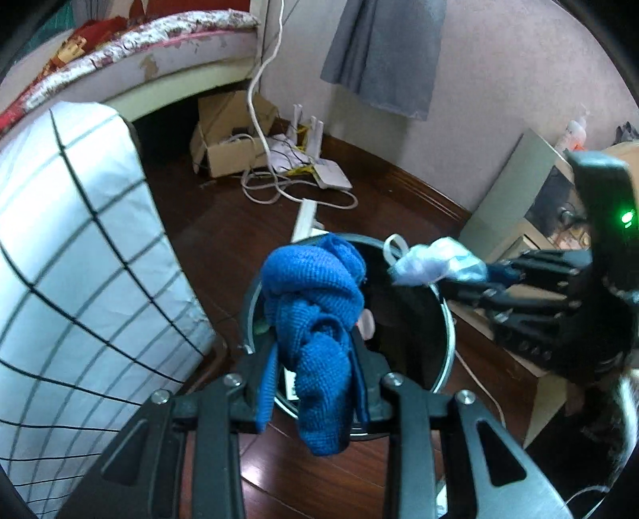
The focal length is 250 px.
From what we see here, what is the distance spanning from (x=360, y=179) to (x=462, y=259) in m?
0.71

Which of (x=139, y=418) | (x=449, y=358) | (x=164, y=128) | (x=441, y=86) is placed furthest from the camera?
(x=164, y=128)

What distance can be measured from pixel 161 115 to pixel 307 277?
942mm

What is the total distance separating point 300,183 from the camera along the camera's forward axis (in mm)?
728

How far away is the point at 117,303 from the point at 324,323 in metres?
0.12

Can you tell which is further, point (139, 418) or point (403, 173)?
point (403, 173)

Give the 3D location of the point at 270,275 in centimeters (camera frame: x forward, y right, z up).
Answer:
(10.9, -1.9, -0.1)

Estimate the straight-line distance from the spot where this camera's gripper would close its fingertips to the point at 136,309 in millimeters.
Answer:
117

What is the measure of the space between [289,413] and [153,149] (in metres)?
1.03

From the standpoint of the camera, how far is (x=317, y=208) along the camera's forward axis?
68.2cm

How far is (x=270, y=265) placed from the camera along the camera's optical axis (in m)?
0.11

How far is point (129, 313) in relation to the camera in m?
0.13

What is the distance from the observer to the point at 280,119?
2.821 feet

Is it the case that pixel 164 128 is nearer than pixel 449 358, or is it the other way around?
pixel 449 358

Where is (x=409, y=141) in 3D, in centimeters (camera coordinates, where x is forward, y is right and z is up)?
(66.1, 31.0, 42.2)

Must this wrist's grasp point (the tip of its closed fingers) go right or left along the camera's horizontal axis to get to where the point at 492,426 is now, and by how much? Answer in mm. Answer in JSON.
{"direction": "right", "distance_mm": 54}

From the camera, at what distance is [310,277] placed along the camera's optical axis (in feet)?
0.33

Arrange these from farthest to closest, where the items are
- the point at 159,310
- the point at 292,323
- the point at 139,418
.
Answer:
1. the point at 159,310
2. the point at 292,323
3. the point at 139,418

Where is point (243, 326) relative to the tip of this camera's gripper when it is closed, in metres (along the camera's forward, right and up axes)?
(0.100, -0.068, -0.018)

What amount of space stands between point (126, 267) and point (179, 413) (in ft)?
0.30

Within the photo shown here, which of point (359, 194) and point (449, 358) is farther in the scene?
point (359, 194)

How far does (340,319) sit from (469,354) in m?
0.58

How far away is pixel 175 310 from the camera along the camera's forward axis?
0.563ft

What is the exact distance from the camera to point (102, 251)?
8.8 cm

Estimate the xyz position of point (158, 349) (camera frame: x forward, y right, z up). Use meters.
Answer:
(0.173, -0.134, -0.066)

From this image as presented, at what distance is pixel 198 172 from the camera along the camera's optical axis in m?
0.72

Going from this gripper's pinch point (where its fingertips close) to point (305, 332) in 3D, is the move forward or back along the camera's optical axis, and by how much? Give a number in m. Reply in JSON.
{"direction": "back", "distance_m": 0.035}
